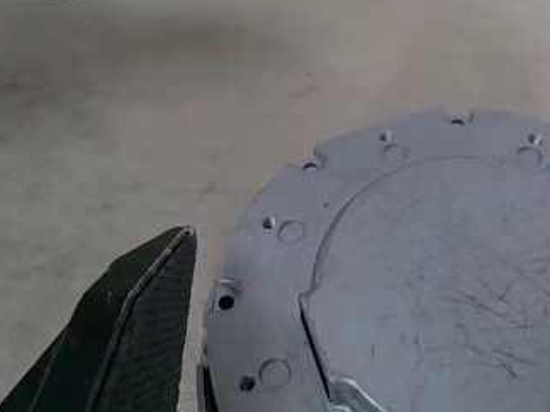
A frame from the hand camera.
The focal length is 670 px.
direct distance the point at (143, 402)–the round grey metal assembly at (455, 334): 4.2 centimetres
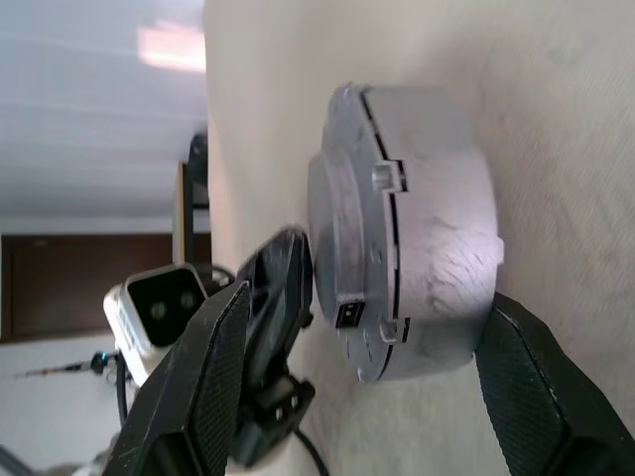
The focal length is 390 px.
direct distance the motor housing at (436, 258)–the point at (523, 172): 6.1 centimetres
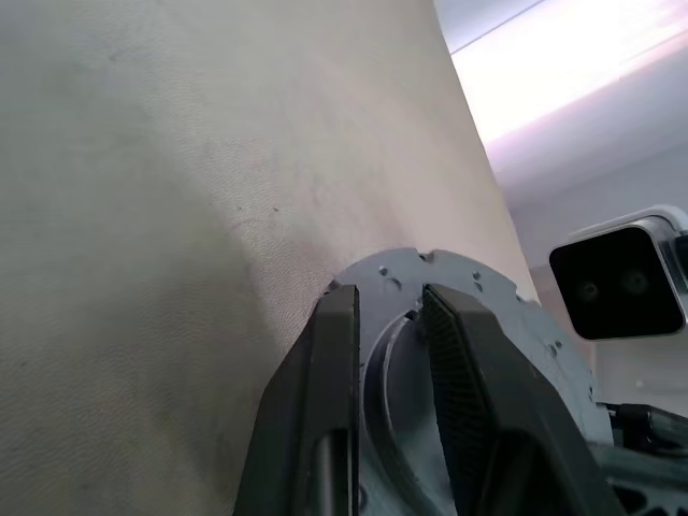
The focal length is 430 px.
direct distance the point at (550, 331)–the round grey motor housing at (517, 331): 2.0 centimetres
